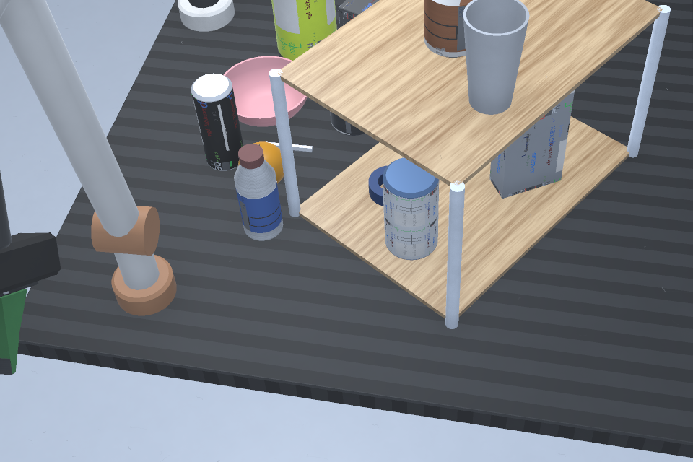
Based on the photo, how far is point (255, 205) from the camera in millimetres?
1268

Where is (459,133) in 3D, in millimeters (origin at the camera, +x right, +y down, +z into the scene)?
(119, -102, 1087)

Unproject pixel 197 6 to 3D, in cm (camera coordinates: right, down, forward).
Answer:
(-22.8, -34.4, 158.2)

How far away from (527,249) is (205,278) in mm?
401

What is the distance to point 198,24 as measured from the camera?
1.58 metres

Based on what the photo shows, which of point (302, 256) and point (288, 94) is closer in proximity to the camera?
point (302, 256)

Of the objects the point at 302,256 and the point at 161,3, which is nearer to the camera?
the point at 302,256

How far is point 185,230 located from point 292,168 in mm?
172

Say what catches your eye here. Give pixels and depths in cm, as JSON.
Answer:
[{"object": "bottle", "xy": [258, 194], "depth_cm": 125.4}, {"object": "cup", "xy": [494, 51], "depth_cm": 102.7}]

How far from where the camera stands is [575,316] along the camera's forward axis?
121.7 cm

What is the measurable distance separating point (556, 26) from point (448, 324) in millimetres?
367

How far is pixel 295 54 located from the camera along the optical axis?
4.816 ft

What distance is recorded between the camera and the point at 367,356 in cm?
119.7

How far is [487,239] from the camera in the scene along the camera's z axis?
1.29m

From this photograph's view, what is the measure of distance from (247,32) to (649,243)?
27.29 inches

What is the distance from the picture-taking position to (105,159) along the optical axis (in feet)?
3.44

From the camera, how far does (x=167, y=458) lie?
2181 millimetres

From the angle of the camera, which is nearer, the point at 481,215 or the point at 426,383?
the point at 426,383
